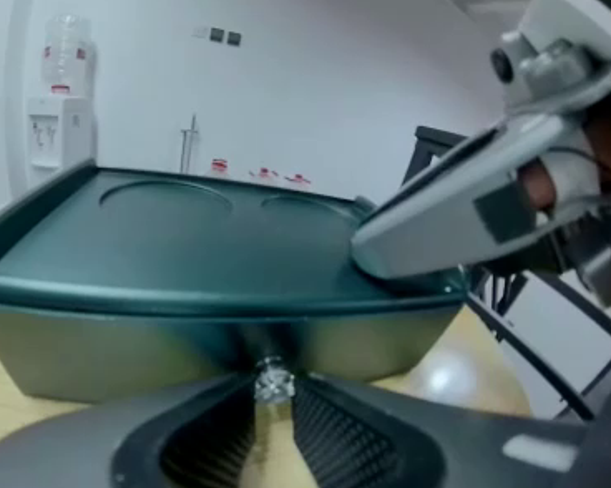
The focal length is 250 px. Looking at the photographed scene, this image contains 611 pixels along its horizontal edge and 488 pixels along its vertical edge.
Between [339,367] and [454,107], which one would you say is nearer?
[339,367]

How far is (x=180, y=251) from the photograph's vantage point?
10.6 cm

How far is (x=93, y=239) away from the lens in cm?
9.4

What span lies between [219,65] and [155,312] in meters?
1.75

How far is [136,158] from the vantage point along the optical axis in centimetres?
134.4

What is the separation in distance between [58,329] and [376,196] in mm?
2474

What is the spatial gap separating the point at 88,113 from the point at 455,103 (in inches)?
119.57

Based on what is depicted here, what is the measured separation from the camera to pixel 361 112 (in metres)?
1.87

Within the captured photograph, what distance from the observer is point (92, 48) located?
891mm

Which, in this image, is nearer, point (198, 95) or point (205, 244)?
point (205, 244)

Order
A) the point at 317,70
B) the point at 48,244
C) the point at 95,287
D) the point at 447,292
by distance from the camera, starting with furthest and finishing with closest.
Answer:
the point at 317,70 > the point at 447,292 > the point at 48,244 > the point at 95,287

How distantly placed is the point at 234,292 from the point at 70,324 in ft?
0.19

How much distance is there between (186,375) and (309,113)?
6.237 ft

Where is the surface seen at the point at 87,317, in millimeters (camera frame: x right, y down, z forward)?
(-67, 23, 58)

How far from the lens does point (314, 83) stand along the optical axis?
1.62 metres

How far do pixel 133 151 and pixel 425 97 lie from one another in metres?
2.40

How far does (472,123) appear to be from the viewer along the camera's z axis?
2.46 meters

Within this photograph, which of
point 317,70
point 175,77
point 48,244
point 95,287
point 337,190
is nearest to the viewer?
point 95,287

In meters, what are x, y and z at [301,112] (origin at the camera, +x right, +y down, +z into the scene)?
(-0.009, -0.936, 1.680)

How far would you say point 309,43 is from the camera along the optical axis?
146.3 centimetres

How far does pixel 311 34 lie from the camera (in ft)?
4.69

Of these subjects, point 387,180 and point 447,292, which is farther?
point 387,180

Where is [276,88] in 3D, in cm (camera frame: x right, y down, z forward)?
(-16.6, -104.4, 153.3)
